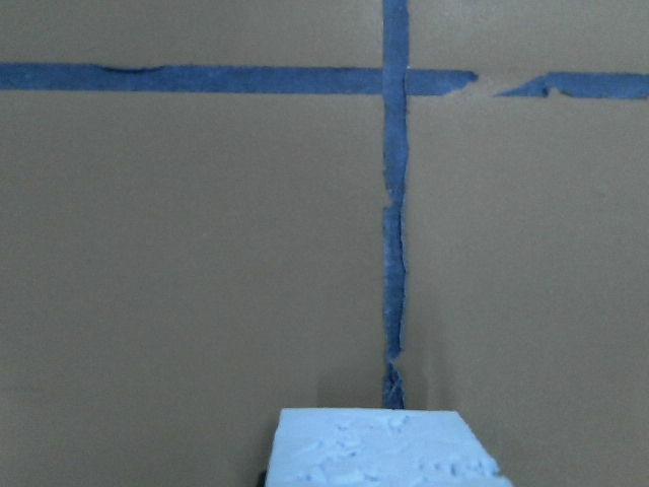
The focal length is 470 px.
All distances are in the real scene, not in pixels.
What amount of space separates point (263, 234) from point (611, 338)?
5.69 inches

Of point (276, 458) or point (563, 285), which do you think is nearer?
point (276, 458)

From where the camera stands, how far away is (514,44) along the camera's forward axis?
0.601 feet

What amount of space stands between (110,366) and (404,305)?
114mm

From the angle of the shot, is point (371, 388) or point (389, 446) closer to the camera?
point (389, 446)

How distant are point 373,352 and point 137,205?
106 mm

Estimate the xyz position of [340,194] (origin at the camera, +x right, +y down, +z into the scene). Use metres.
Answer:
(0.006, -0.018, 0.181)

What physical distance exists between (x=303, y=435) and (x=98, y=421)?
8.7 cm

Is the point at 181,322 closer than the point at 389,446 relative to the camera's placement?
No

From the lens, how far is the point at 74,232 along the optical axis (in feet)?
0.577

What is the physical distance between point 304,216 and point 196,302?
0.053 m

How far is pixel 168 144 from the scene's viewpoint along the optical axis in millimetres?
177

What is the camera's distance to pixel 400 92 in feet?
0.594

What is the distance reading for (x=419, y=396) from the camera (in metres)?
0.183

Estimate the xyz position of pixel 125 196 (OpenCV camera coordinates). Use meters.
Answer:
(-0.076, -0.017, 0.177)

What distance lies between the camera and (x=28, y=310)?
175mm

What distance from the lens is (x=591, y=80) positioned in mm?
185

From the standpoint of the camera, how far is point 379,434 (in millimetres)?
144

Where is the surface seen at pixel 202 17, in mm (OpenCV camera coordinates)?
(-47, -85, 177)

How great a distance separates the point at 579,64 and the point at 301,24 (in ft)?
0.361

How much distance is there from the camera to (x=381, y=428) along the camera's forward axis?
147mm
